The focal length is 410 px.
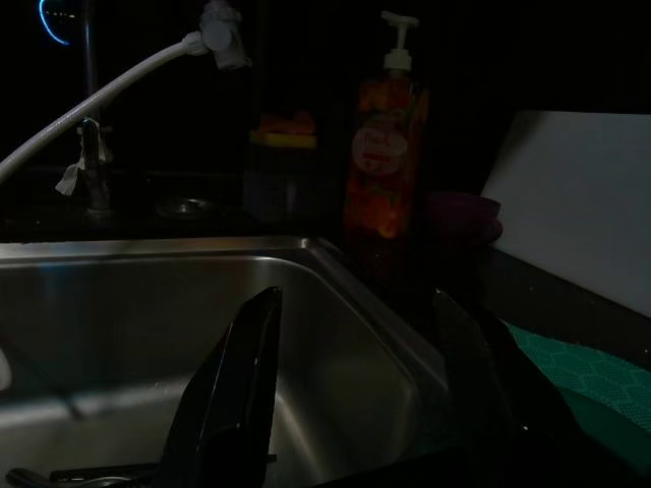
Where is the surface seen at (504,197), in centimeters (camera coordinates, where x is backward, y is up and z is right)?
(-57.9, 5.3, 25.5)

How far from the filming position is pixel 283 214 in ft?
1.927

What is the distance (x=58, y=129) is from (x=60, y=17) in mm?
207

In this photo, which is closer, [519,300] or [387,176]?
[519,300]

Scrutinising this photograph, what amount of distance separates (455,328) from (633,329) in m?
0.393

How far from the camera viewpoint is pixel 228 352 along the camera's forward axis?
0.263ft

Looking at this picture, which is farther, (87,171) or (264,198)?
(264,198)

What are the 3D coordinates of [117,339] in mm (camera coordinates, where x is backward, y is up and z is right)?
(-504, -128, -252)

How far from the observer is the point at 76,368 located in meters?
0.496

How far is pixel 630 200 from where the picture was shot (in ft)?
1.483

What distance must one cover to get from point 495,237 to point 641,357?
217 mm

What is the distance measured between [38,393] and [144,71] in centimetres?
39.3

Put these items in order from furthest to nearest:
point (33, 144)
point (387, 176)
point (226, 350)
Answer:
point (387, 176) > point (33, 144) > point (226, 350)

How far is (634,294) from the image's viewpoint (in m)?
0.431

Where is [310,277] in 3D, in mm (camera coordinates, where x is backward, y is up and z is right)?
(-515, -52, -15)

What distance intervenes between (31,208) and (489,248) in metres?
0.607

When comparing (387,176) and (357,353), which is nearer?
(357,353)

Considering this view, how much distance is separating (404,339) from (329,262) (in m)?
0.177

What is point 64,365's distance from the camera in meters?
0.490

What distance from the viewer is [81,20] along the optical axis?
44.5 cm

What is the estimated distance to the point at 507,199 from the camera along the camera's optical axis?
57.4cm

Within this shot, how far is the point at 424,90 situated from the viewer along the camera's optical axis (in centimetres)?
51.1

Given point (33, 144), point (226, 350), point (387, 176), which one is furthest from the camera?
point (387, 176)
